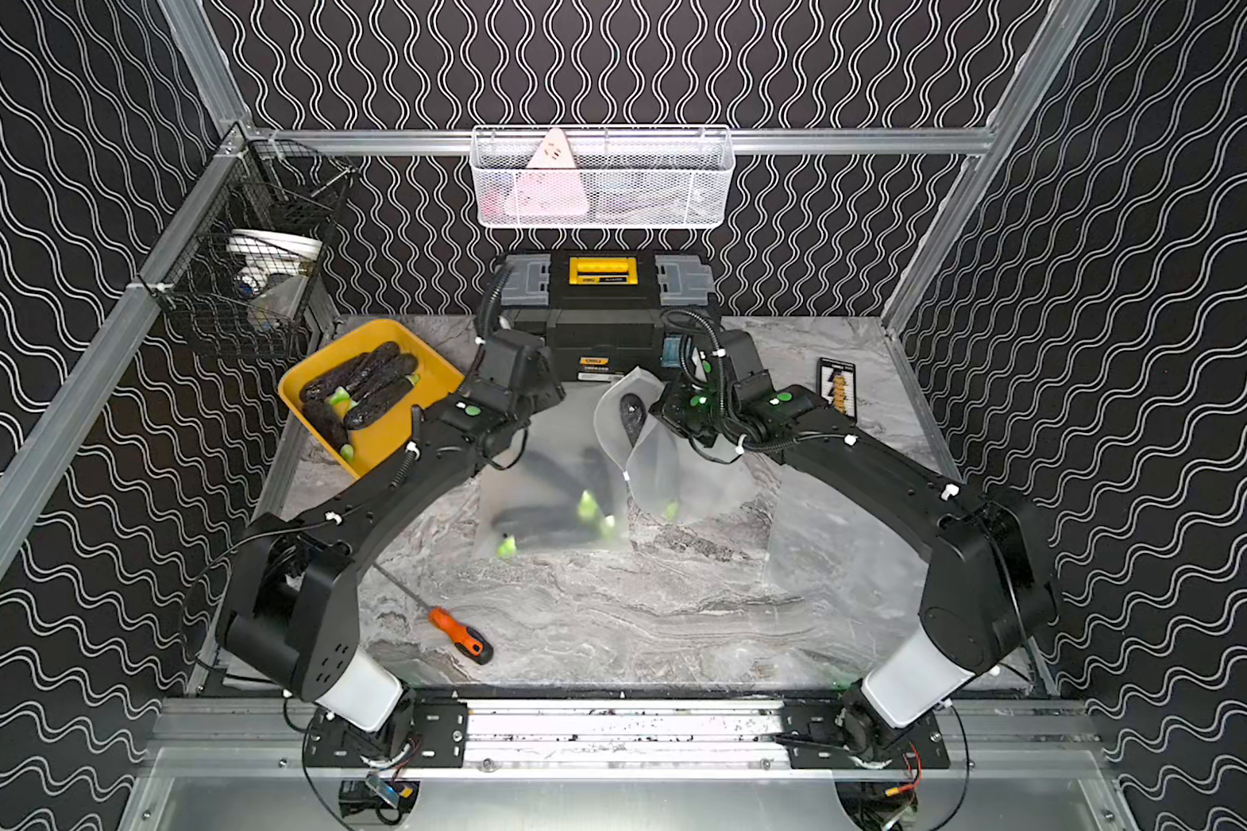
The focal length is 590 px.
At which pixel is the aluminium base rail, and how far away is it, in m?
(194, 738), 0.773 m
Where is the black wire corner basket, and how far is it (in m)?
(245, 264), 0.885 m
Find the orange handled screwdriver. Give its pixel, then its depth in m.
(468, 640), 0.810 m
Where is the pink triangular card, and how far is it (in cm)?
(551, 185), 88.3 cm
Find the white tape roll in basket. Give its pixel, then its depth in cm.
(260, 252), 80.5 cm
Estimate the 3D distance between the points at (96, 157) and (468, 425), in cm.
52.1
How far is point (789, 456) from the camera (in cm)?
60.4
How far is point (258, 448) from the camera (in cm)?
102.5
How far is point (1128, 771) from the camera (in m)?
0.725
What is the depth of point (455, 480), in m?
0.589
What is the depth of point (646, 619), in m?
0.855
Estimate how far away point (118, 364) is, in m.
0.662
